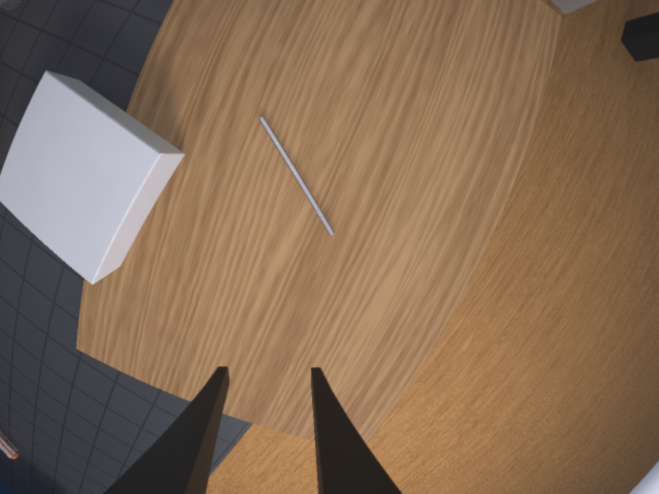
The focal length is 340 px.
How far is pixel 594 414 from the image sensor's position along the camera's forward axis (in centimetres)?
133.6

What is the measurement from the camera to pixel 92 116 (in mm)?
130

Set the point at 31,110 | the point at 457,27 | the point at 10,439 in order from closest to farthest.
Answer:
1. the point at 31,110
2. the point at 457,27
3. the point at 10,439

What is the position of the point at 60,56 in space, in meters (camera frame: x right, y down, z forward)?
(-0.171, -0.126, 0.148)

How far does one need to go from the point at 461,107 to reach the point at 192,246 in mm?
179

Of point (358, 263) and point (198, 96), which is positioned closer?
point (198, 96)

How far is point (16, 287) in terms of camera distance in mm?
182

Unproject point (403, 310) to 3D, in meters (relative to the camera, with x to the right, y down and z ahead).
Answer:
(0.047, 0.040, 0.210)

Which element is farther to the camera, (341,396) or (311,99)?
(341,396)

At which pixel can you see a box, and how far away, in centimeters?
[83, 175], 13.7 centimeters

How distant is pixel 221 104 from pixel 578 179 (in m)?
1.261

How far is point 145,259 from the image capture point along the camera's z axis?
186 millimetres

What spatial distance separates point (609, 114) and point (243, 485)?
2100 millimetres

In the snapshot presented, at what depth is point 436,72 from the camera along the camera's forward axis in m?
0.176

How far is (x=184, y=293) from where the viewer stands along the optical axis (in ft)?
0.637

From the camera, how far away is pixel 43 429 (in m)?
0.218

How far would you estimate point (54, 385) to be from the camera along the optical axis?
20.6 cm

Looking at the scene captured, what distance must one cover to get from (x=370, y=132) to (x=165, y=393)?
0.735 feet
